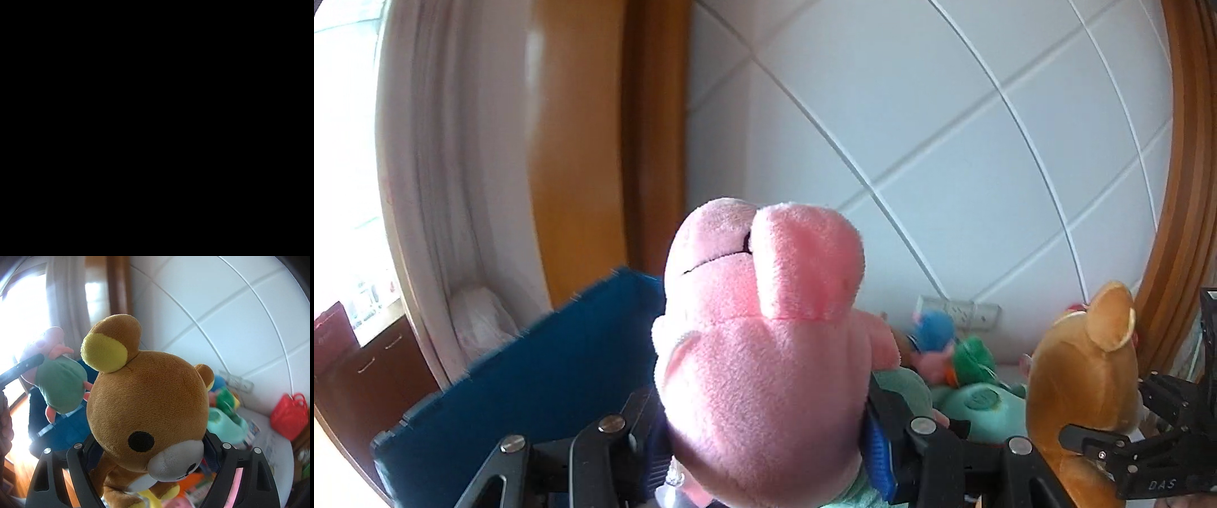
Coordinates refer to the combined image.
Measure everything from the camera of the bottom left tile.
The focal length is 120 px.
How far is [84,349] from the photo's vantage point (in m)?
0.062

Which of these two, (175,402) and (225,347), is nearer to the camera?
(175,402)

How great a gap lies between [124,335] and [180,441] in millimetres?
76

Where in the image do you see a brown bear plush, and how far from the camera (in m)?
[147, 407], 0.068 m

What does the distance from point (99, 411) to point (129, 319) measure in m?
0.063

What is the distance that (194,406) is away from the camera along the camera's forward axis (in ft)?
0.244

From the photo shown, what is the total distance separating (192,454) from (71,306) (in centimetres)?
171.7

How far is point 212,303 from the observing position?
46.1 cm

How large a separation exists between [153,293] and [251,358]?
2.357ft

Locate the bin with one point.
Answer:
(62, 430)

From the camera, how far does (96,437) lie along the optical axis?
0.076m

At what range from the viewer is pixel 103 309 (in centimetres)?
67.4

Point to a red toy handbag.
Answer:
(289,417)

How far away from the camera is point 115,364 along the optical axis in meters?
0.073

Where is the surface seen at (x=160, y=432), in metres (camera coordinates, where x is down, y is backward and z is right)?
(0.026, -0.068, 0.004)

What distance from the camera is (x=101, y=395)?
0.249 ft

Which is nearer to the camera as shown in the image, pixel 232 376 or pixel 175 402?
pixel 175 402

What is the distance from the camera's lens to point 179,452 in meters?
0.068

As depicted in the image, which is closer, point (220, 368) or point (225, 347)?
point (225, 347)

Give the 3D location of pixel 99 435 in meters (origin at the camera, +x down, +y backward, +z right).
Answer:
(0.033, -0.073, -0.037)
